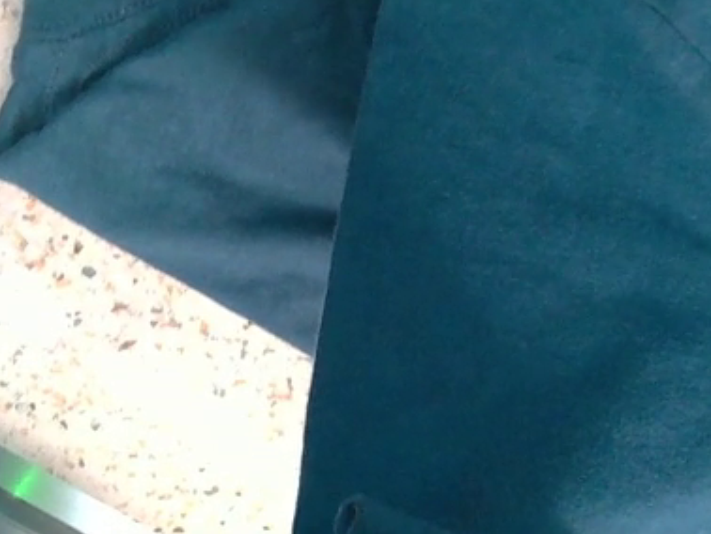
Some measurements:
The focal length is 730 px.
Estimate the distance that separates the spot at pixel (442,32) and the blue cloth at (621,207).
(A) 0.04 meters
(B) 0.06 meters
(B) 0.06 meters
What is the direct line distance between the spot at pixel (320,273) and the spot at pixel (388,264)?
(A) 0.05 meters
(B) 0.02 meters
(A) 0.05 meters
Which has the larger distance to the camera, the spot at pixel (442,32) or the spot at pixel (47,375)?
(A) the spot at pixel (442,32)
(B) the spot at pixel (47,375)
(B) the spot at pixel (47,375)
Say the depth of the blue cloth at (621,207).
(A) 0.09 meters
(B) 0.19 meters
(B) 0.19 meters
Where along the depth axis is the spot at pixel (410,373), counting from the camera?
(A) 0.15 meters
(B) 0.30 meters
(A) 0.15 meters
